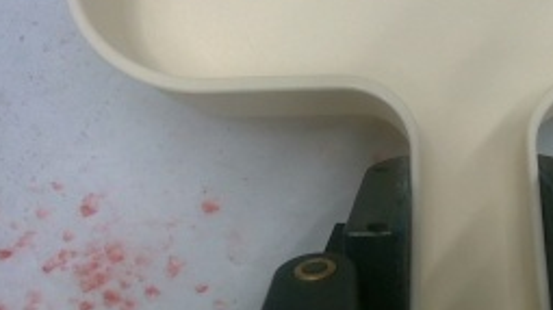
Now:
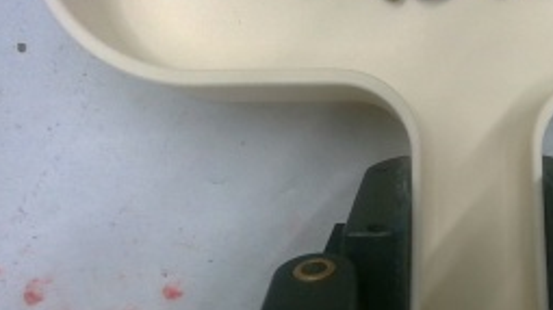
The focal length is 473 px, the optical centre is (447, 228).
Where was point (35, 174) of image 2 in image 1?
[98, 104]
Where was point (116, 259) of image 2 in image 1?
[162, 178]
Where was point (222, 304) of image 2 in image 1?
[254, 219]
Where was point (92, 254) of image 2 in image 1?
[141, 174]
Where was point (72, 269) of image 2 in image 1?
[123, 187]
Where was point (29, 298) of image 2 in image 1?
[84, 212]
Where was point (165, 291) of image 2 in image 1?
[204, 207]
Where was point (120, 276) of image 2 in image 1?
[164, 193]
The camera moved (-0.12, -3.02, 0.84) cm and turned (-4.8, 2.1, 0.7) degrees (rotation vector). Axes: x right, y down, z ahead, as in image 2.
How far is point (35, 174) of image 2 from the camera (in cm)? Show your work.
Same point in image 1: (98, 104)
Lens distortion: small
With the camera's turn undone = (98, 104) rotated by (4.8, -2.1, -0.7) degrees = (59, 61)
Shift in y = 61 - 174 = -113 px
Pixels from centre = 61 - 228 = -167 px
Depth = (focal length × move down - pixels from centre × move ahead) / shift = (473 × (-3.02) - (-167) × 0.84) / (-113) = (-1428.46 - (-140.28)) / (-113) = -1288.18 / (-113) = 11.4 cm
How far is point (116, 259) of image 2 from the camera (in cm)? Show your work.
Same point in image 1: (162, 178)
Lens distortion: small
With the camera's turn undone = (162, 178) rotated by (4.8, -2.1, -0.7) degrees = (133, 140)
Shift in y = 140 - 259 = -119 px
Pixels from centre = 140 - 228 = -88 px
Depth = (focal length × move down - pixels from centre × move ahead) / shift = (473 × (-3.02) - (-88) × 0.84) / (-119) = (-1428.46 - (-73.92)) / (-119) = -1354.54 / (-119) = 11.4 cm
